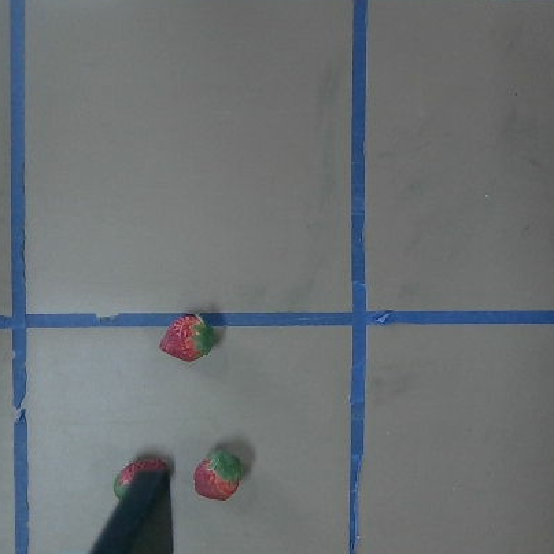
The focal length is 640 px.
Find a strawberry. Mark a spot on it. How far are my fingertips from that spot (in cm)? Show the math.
Where the fingertips would meet: at (360, 481), depth ≈ 16.0 cm
Strawberry: at (189, 339), depth ≈ 43.6 cm
Forward = object depth - fingertip depth = 43.6 - 16.0 = 27.6 cm
Right of the fingertips ≈ -9.6 cm
Down from the fingertips ≈ 0.2 cm
Distance = sqrt(forward^2 + right^2 + down^2) = sqrt(27.6^2 + (-9.6)^2 + 0.2^2) = 29.2 cm
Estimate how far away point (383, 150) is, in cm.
46.2
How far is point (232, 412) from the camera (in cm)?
46.7
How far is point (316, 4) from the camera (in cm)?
45.6
